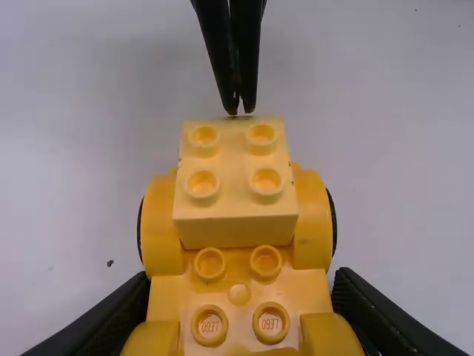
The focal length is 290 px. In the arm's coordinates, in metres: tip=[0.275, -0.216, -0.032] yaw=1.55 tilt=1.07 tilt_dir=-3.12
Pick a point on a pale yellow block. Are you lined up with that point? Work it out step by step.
Pale yellow block: at (235, 174)
Spot straight below the gripper: (244, 285)
Offset right in the picture ≈ 0.000 m
Offset up in the picture ≈ 0.022 m
Picture right, in the arm's axes = (cos(yaw), sin(yaw)) = (cos(1.55), sin(1.55)) = (0.021, 1.000)
Picture up, in the arm's axes = (-sin(yaw), cos(yaw)) = (-1.000, 0.021)
Move = offset right × picture right + offset up × picture up = 0.000 × (0.021, 1.000) + 0.022 × (-1.000, 0.021) = (-0.022, 0.000) m
Target = tip + move = (0.275, -0.216) + (-0.022, 0.000) = (0.253, -0.216) m
Distance to move = √((-0.022)² + 0.000²) = 0.022 m
Lined up (within 0.02 m)? 0.022 ≥ 0.02, so no
